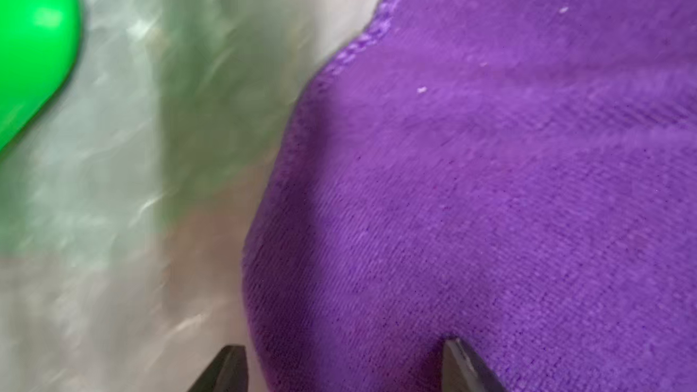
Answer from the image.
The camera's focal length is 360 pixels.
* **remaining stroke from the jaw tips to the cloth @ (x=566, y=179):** 0.9 cm
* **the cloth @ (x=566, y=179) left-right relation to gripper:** right
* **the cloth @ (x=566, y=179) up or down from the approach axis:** up
